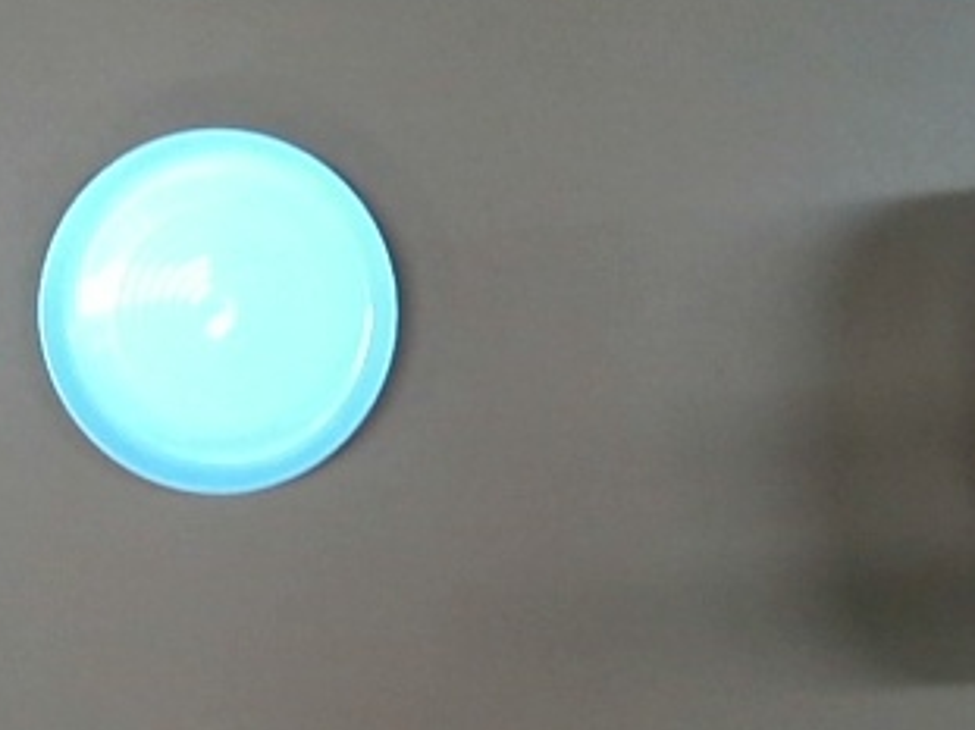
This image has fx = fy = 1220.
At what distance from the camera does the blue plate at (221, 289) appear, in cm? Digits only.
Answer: 63
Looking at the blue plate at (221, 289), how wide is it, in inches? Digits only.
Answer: 7
